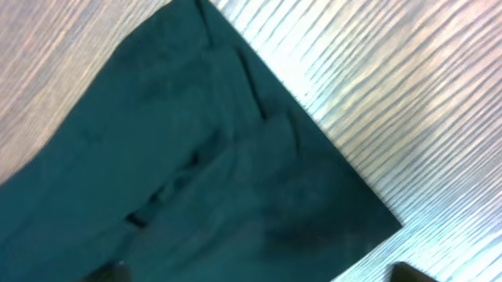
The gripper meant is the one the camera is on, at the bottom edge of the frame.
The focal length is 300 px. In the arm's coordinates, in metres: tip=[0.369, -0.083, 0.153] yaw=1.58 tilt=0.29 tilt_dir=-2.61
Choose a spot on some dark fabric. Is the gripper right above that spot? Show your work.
Dark fabric: at (188, 181)
Going straight down, the gripper lands at: (287, 175)
Offset right in the image ~ -0.087 m
Offset up in the image ~ -0.009 m
Image right, in the arm's axes = (cos(yaw), sin(yaw)) = (cos(1.58), sin(1.58)) = (-0.009, 1.000)
Image up, in the arm's axes = (-sin(yaw), cos(yaw)) = (-1.000, -0.009)
Move = offset right * image right + offset up * image up = -0.087 * (-0.009, 1.000) + (-0.009) * (-1.000, -0.009) = (0.010, -0.087) m
New position = tip + move = (0.369, -0.083) + (0.010, -0.087) = (0.379, -0.170) m
Distance to move = sqrt(0.010**2 + (-0.087)**2) = 0.088 m
Lined up (within 0.02 m)? 0.088 >= 0.02, so no
